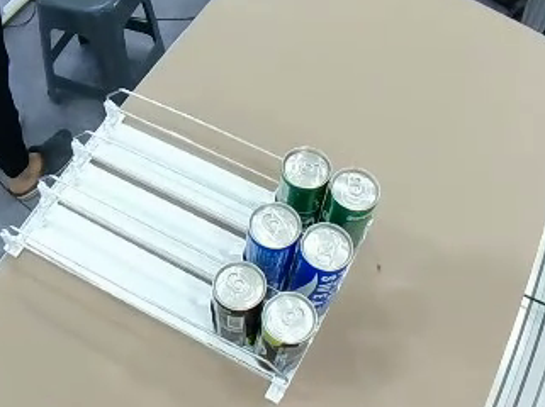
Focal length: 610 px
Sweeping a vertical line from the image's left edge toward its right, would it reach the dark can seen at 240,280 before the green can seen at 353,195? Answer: Yes
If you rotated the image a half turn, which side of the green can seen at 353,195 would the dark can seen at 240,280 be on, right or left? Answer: Right
